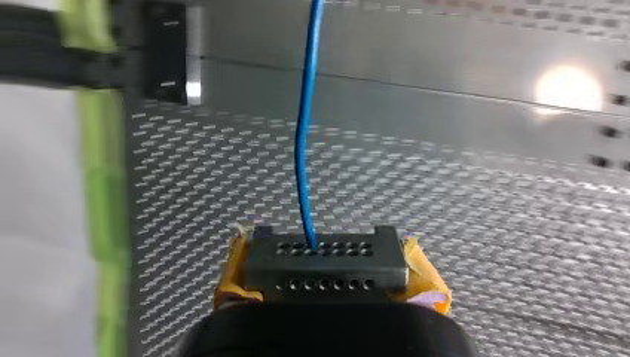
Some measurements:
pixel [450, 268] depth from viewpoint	0.498 meters
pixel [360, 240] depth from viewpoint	0.127 meters
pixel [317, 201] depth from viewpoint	0.496 meters
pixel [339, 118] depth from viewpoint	0.464 meters
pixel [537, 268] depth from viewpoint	0.484 meters
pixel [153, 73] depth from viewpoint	0.472 meters
